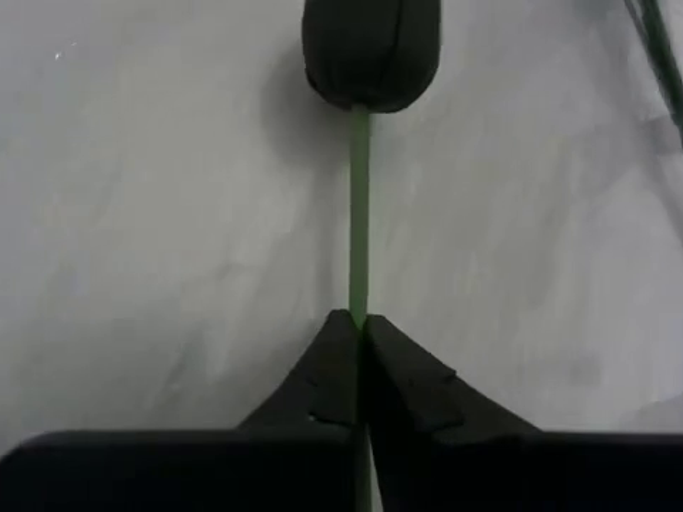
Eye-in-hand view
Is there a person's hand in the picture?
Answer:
No, there isn't one.
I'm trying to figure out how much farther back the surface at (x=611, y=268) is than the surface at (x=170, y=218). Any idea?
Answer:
About 0.052 metres.
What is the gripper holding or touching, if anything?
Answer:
The gripper's dark fingers appear to be closed around a thin green stem.
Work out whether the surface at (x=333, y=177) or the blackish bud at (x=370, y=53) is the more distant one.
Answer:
The surface at (x=333, y=177).
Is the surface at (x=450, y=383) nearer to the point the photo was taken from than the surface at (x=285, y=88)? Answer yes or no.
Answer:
Yes.
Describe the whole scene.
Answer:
A dark gripper reaches in from the bottom of the view, with its fingertips at a thin green stem that has a rounded, blackish bud-like end. The surface behind it is pale grey and looks slightly wrinkled. Part of another dark green, stem-like object shows at the upper right.
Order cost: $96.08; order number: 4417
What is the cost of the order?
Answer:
The order costs $96.08.
